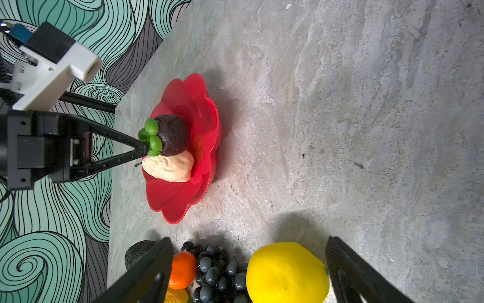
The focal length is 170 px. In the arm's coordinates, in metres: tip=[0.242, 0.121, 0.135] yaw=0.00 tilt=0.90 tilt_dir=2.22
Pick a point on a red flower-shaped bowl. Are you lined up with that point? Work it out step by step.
Red flower-shaped bowl: pixel (185, 101)
Spot straight below the gripper: (316, 215)
Error right in the picture ≈ -0.242 m
Error up in the picture ≈ 0.195 m
Picture right, in the arm's axes = (cos(yaw), sin(yaw)) = (cos(0.00), sin(0.00)) = (1.000, 0.000)
Picture up, in the arm's axes = (-sin(yaw), cos(yaw)) = (0.000, 1.000)
Move = error right · picture right + error up · picture up = -0.242 · (1.000, 0.000) + 0.195 · (0.000, 1.000) = (-0.242, 0.195) m
Goal = tip + move = (0.242, 0.121) + (-0.242, 0.195) = (0.000, 0.316) m
Length of the move = √((-0.242)² + 0.195²) = 0.311 m
Lined up (within 0.02 m)? 0.311 ≥ 0.02, so no
